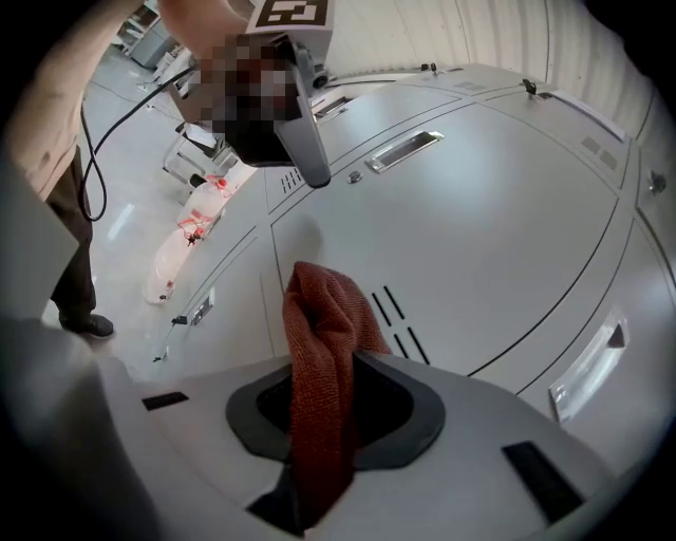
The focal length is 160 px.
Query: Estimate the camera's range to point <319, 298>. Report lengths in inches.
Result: Approximately 4.2 inches.
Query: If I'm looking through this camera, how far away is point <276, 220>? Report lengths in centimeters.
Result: About 23.4 centimeters.
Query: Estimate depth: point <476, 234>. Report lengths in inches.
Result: Point <476, 234> sits about 4.1 inches away.
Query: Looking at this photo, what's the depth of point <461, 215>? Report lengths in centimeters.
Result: About 11.4 centimeters.
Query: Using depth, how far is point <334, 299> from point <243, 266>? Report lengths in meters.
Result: Around 0.200 meters.
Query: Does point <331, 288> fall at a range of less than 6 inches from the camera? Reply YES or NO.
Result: YES
